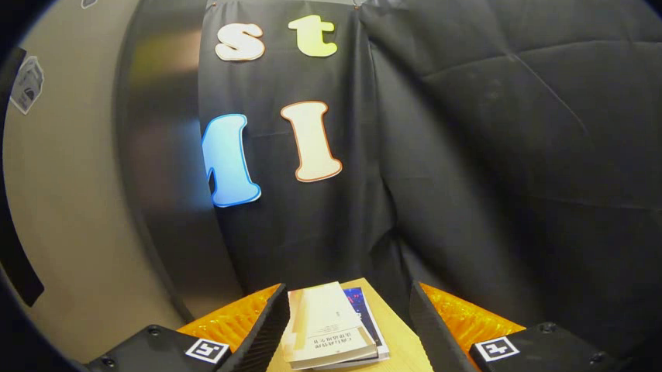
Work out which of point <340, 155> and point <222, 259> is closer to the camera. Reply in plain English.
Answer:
Of point <340, 155> and point <222, 259>, the shallower in depth is point <222, 259>.
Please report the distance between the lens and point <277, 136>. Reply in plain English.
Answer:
Looking through the camera, point <277, 136> is about 30.6 inches away.
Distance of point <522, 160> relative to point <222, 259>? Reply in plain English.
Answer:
The actual distance between point <222, 259> and point <522, 160> is close to 27.3 inches.
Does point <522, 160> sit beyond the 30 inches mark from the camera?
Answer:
no
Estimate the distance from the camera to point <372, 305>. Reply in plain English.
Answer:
By my estimate, point <372, 305> is 24.6 inches from the camera.
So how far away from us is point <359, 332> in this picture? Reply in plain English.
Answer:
Looking through the camera, point <359, 332> is about 15.8 inches away.
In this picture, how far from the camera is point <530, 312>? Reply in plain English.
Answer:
Seen from the camera, point <530, 312> lies at a depth of 15.5 inches.
